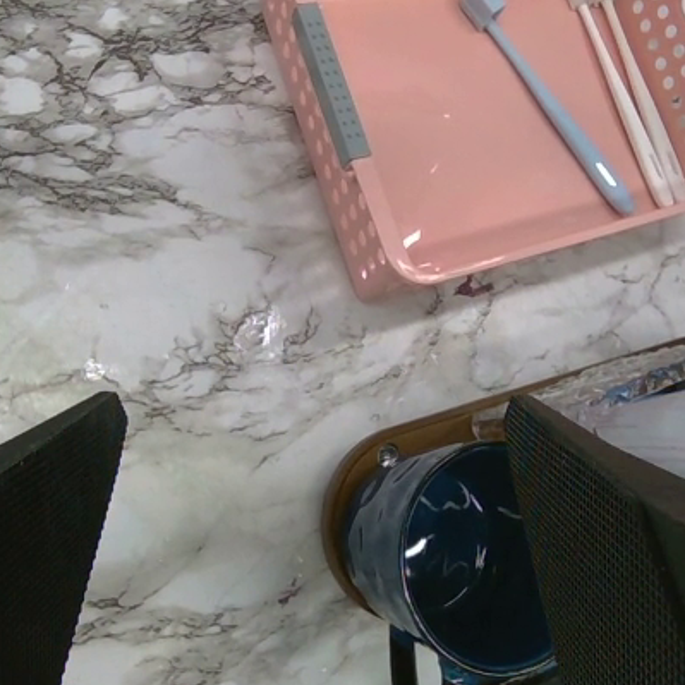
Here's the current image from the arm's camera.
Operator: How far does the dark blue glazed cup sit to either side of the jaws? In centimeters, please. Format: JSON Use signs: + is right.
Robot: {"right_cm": 5.4}
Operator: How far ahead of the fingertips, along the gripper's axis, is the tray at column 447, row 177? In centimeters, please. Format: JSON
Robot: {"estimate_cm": 25.6}
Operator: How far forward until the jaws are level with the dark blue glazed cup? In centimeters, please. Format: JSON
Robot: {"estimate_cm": 4.2}
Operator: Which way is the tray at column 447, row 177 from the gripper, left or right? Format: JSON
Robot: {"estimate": "right"}
